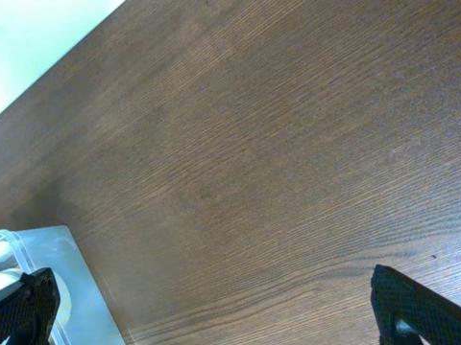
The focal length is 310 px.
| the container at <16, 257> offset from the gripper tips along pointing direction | 0.204 m |
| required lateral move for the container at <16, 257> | Left |
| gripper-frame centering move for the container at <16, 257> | Left 0.217 m, down 0.163 m |
